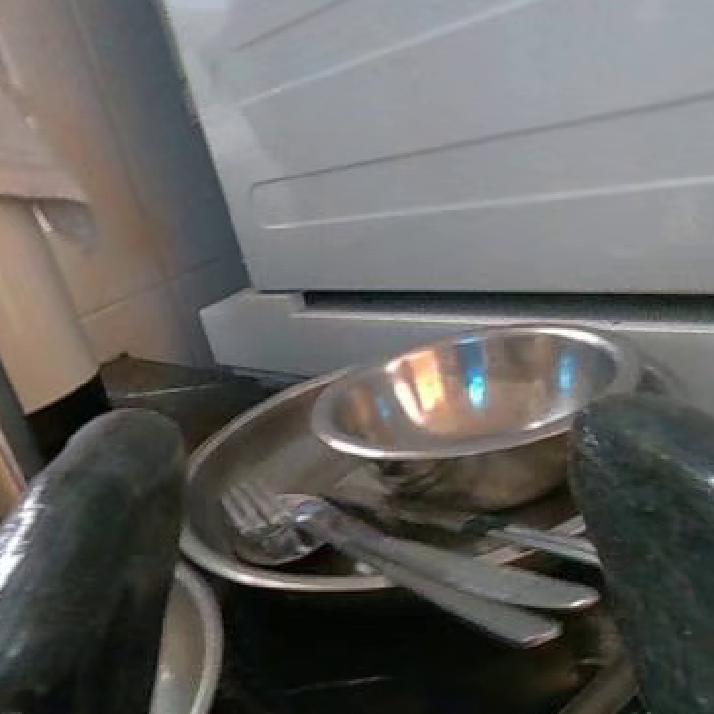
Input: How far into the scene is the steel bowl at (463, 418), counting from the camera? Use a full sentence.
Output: The steel bowl at (463, 418) has a depth from the camera of 32.1 centimeters.
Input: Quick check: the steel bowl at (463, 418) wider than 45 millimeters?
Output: Yes
